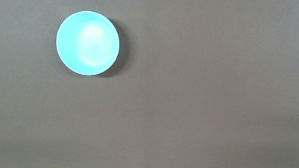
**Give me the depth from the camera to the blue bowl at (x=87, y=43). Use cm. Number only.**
58.0

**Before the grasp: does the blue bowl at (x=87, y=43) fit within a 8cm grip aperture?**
no

